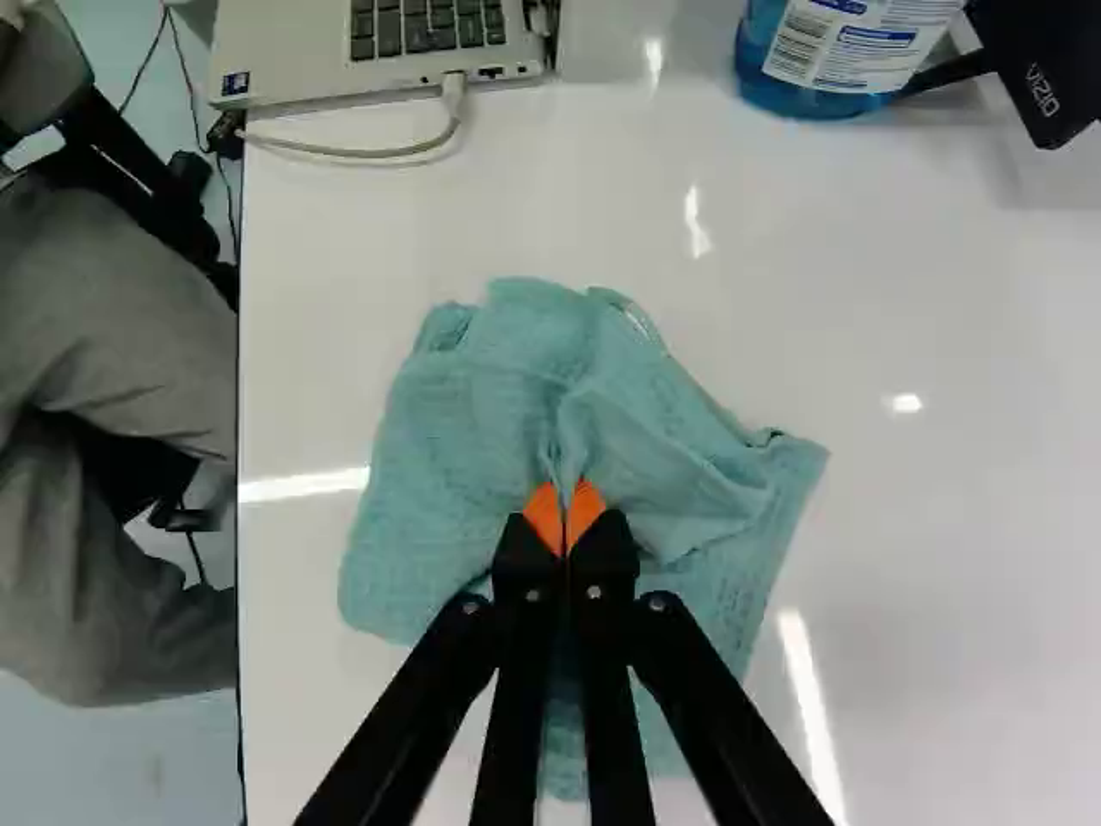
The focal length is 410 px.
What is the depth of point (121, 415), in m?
0.428
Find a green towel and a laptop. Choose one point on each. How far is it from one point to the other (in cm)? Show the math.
Green towel: at (463, 396), depth ≈ 18.3 cm
Laptop: at (286, 54), depth ≈ 25.8 cm
Offset across the image ≈ 26.5 cm
Depth offset = 25.8 - 18.3 = 7.5 cm
Total distance = √(offset across the image² + depth offset²) = √(26.5² + 7.5²) = 27.5 cm
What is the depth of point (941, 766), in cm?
18.5
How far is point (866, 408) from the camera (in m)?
0.225
